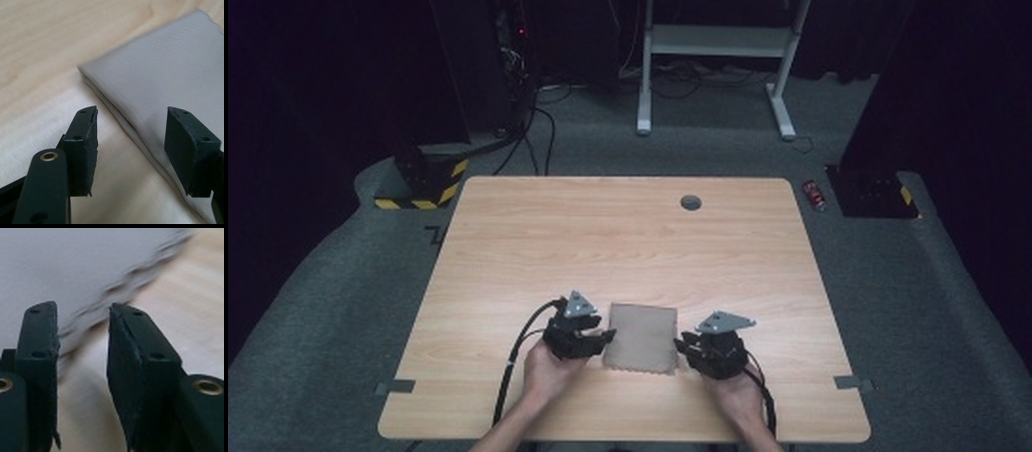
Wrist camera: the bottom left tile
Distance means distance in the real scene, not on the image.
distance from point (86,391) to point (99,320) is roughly 2.8 cm
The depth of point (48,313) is 9.2 cm.
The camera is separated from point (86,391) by 12.1 cm.
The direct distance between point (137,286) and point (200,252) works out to 3.2 cm.
